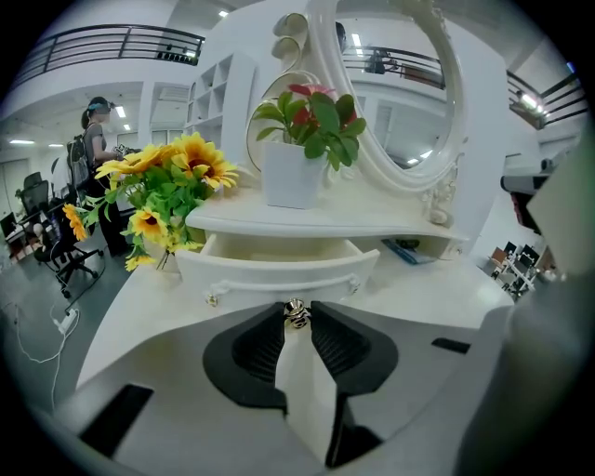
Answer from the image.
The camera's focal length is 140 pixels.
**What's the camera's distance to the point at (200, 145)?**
about 14.4 centimetres

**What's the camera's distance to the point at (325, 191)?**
about 25.6 centimetres

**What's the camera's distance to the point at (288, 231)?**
about 12.6 centimetres

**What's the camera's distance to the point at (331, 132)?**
about 11.1 centimetres

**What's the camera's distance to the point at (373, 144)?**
about 21.3 centimetres

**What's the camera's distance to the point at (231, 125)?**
about 103.2 centimetres

